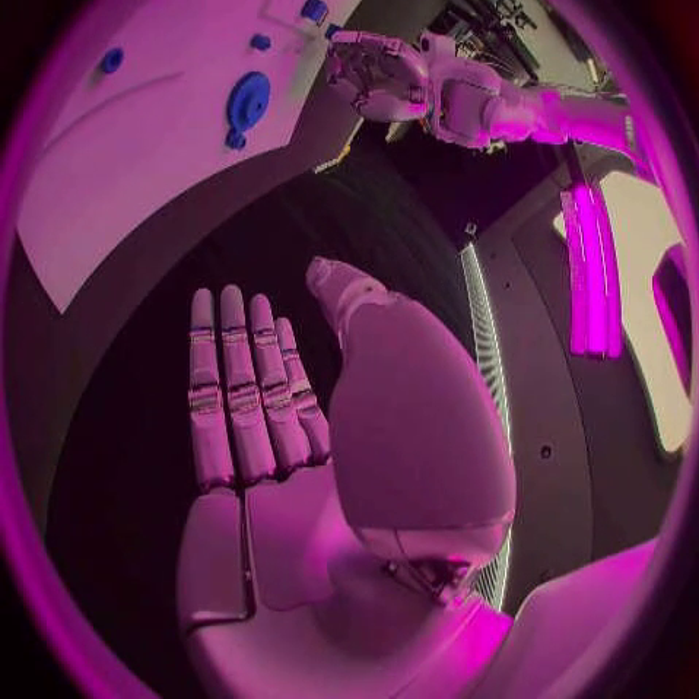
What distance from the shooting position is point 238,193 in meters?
0.271

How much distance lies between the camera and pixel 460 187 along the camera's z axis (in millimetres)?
1949

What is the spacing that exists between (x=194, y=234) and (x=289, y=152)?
0.801 ft

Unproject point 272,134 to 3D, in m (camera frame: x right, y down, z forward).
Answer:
(-0.124, -0.279, 0.231)

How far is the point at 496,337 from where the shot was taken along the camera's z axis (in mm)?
1469

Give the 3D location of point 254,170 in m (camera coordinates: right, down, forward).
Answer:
(-0.165, -0.253, 0.266)

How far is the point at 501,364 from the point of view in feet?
4.394

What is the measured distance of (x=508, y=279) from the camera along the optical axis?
1.542 meters

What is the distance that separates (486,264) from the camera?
1.900m

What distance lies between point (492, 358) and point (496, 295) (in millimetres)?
592

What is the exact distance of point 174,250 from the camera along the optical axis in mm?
199

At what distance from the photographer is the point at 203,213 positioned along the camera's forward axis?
0.716 feet

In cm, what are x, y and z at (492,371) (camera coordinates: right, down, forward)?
(118.8, 14.6, 138.2)

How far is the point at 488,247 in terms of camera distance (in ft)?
6.453

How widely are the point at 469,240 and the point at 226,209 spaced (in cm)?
298.6

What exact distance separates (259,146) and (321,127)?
22.7cm
